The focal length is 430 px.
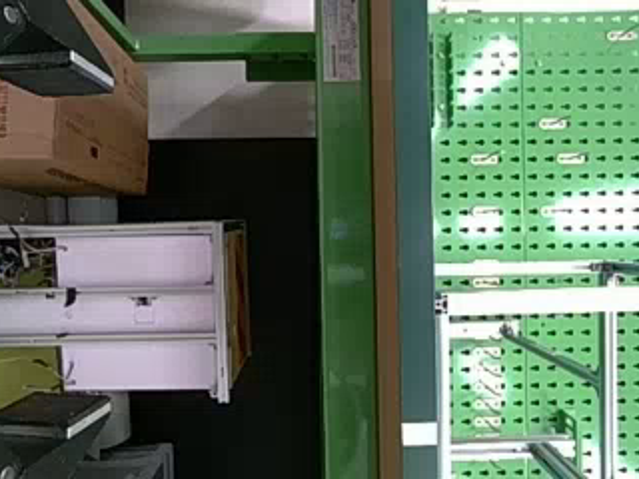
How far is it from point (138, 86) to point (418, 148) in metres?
0.956

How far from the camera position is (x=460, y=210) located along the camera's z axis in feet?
4.063

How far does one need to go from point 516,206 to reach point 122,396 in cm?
124.1

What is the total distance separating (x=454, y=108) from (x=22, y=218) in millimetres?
1170

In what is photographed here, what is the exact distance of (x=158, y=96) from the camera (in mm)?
1347

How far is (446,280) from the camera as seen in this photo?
1233 mm

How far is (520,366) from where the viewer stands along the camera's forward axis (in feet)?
4.067

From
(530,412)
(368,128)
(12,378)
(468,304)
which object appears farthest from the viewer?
(530,412)

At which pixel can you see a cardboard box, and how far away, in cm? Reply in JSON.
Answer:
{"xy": [92, 128], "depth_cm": 84.0}

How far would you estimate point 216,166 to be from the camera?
124.9cm

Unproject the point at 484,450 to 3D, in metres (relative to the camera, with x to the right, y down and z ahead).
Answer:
(0.209, 0.268, 0.544)

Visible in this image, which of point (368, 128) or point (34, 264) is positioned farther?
point (34, 264)

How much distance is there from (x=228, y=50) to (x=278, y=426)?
3.380 feet

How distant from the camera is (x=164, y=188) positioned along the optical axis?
1245mm

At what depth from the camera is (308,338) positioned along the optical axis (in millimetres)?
1250

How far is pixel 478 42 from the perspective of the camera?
124.0 cm

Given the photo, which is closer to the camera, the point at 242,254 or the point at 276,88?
the point at 242,254

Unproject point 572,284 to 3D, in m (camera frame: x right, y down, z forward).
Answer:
(0.728, 0.130, 1.244)
